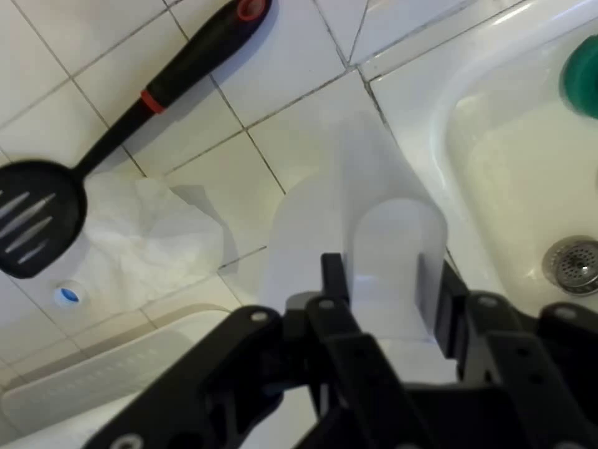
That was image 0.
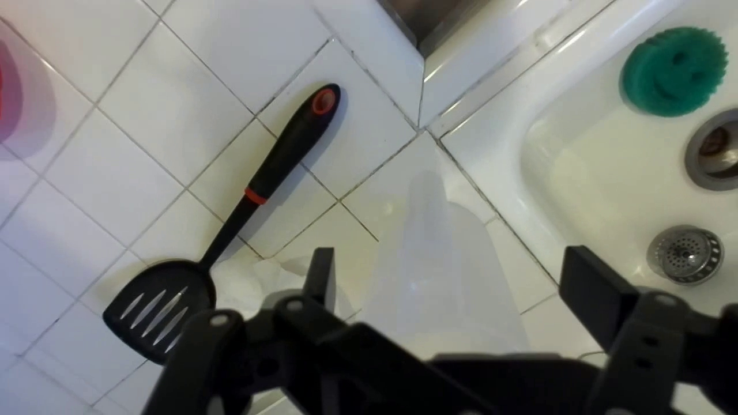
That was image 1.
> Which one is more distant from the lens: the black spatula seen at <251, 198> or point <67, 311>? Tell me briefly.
Point <67, 311> is more distant.
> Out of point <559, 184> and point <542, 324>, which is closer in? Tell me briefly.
Closer: point <542, 324>
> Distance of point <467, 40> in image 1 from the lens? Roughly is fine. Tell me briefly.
I'd estimate 14 inches.
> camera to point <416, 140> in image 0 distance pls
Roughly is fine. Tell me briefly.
The depth is 15 inches.
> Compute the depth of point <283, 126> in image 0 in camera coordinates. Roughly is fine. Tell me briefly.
16 inches from the camera.
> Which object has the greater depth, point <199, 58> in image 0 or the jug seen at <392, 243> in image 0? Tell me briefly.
point <199, 58> in image 0
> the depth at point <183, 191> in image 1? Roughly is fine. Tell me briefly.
The depth is 17 inches.
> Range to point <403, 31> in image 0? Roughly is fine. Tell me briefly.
It's 14 inches away.
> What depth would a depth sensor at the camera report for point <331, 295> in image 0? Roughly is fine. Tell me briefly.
Around 5 inches.
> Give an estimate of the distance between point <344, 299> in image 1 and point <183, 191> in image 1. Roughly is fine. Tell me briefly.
Around 8 inches, point to point.
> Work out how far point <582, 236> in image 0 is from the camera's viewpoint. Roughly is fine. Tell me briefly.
Approximately 25 inches.
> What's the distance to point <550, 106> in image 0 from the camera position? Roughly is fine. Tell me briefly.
Looks like 22 inches.
